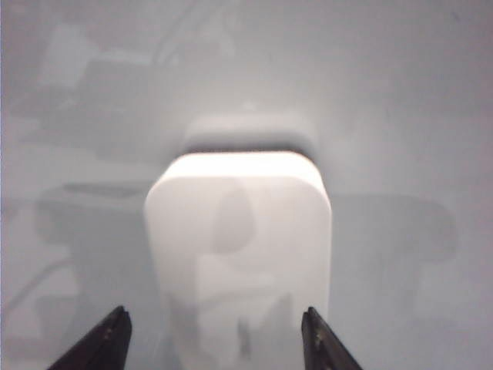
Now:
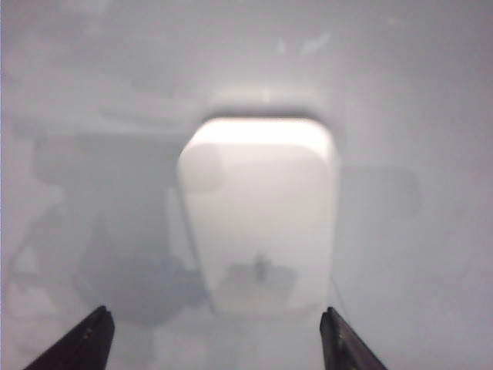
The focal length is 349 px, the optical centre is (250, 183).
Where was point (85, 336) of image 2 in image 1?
on the gripper
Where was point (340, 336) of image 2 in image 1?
on the gripper
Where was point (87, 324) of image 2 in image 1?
on the gripper
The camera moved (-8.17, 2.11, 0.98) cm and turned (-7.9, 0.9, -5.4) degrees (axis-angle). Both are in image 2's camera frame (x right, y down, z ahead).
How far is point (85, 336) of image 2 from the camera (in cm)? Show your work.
Same point in image 1: it moves with the camera, so can't triangulate
Depth ≈ 8.8 cm
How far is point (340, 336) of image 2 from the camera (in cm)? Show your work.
Same point in image 1: it moves with the camera, so can't triangulate
Depth ≈ 9.1 cm
